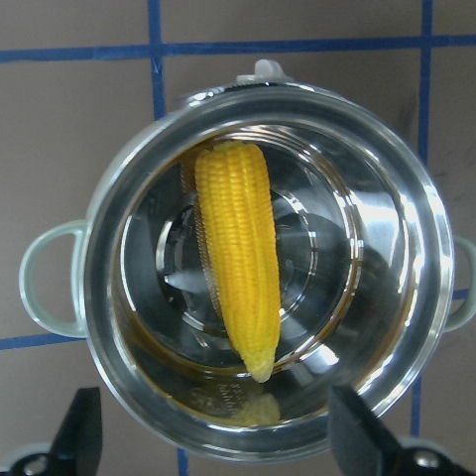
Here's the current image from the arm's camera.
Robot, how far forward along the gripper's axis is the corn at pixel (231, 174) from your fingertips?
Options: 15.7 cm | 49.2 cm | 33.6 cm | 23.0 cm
15.7 cm
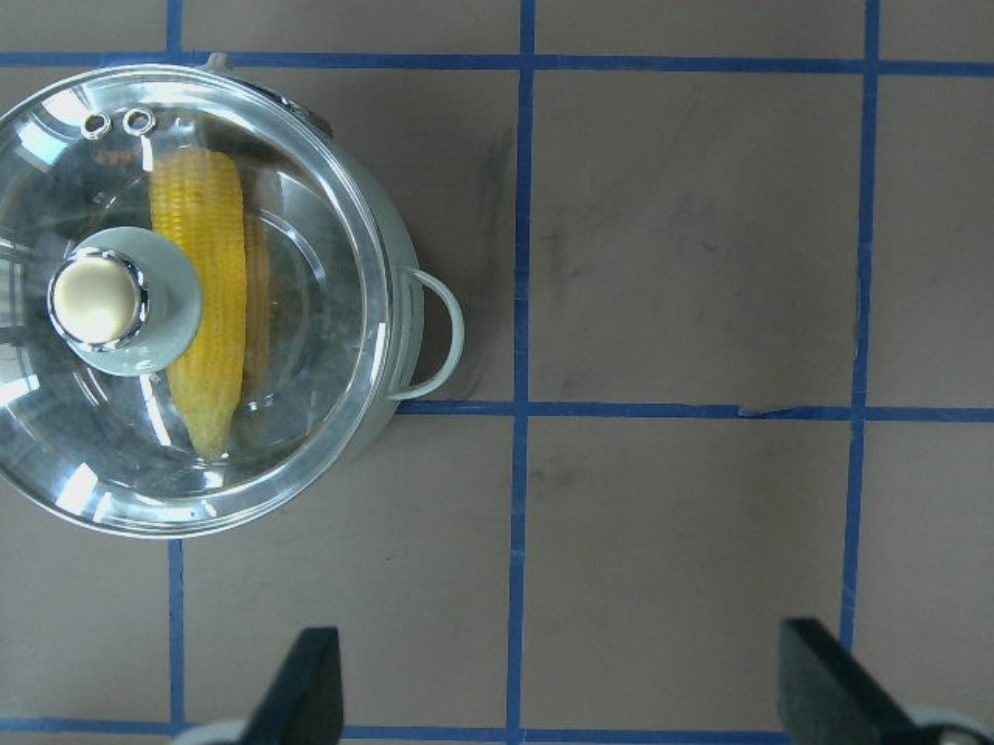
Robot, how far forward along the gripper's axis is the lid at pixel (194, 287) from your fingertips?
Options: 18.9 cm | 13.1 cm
18.9 cm
